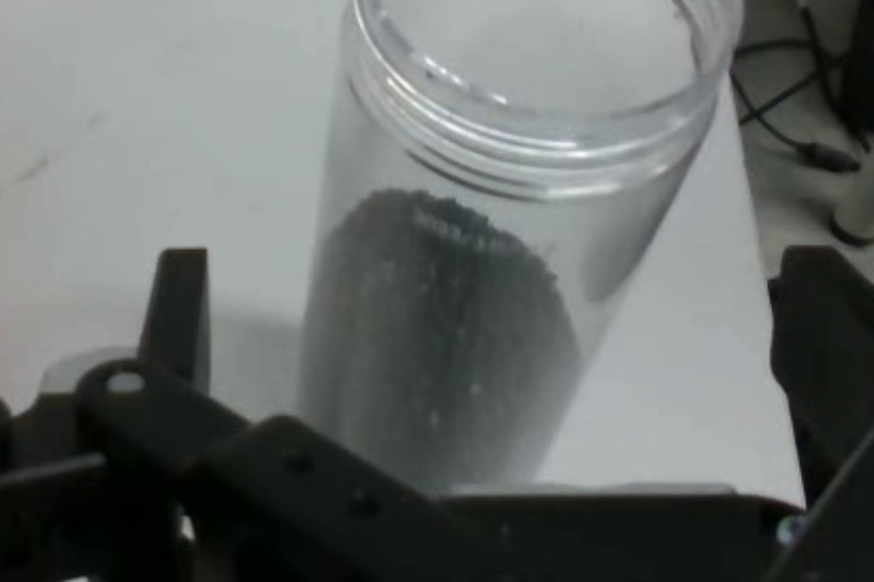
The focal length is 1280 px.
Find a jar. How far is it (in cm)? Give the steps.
Location: (544, 13)
Edge pixels: (330, 118), (657, 224)
Apparent span = sqrt((657 - 330)^2 + (224 - 118)^2) = 344 px
Actual span: about 5.8 cm
Distance from the camera = focal length * actual span / apparent span = 1280 * 5.8 / 344 = 21.6 cm
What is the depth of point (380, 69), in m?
0.203
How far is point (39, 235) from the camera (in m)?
0.381
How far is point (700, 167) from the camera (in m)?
0.412
